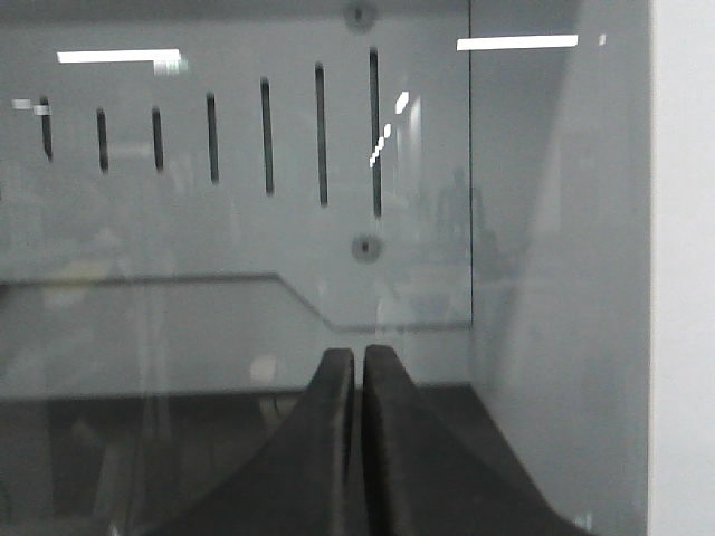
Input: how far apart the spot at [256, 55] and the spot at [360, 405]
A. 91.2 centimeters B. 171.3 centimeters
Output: A
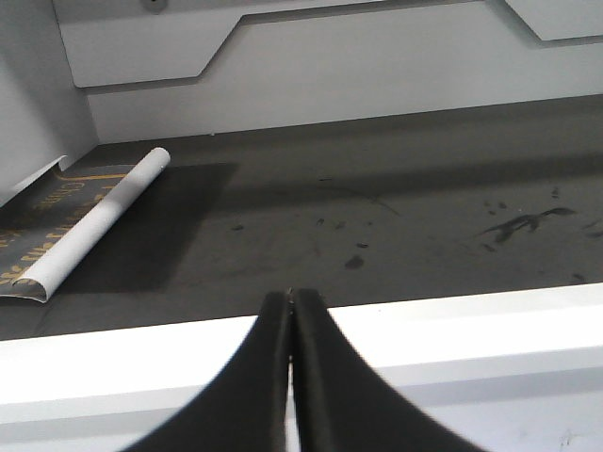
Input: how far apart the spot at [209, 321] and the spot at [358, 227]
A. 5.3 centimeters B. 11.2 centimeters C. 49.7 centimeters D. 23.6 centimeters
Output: D
